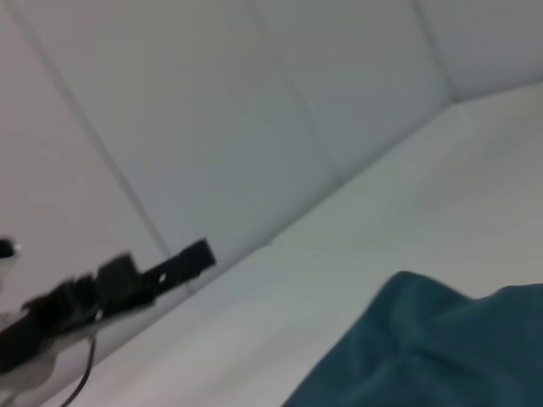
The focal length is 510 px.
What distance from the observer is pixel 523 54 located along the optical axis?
39.85 inches

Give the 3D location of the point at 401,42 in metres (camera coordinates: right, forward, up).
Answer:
(0.273, 1.125, 0.354)

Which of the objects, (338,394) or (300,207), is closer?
(338,394)

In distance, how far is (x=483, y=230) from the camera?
59.3cm

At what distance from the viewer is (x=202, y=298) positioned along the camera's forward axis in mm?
844

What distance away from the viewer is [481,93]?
1.134 metres

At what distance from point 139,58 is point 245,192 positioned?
292mm

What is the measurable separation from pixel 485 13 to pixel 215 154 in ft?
1.983

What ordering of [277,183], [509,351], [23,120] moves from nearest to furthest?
[509,351]
[23,120]
[277,183]

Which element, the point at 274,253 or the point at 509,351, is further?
the point at 274,253

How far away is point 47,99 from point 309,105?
473 mm

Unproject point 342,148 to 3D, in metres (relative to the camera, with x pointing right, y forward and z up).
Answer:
(0.136, 1.057, 0.117)

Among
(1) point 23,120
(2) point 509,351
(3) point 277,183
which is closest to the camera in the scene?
(2) point 509,351

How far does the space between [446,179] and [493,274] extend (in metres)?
0.306

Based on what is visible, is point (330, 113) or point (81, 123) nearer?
point (81, 123)

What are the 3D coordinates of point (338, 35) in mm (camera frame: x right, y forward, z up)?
(125, 1042, 344)

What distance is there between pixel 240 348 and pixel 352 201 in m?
0.391

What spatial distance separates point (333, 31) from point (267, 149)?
283mm

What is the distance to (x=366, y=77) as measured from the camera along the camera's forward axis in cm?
108.3

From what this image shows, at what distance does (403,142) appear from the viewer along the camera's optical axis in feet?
3.636

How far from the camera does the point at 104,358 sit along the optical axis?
81.8cm

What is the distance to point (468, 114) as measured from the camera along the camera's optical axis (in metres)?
1.054

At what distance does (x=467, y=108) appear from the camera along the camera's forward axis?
1.099m
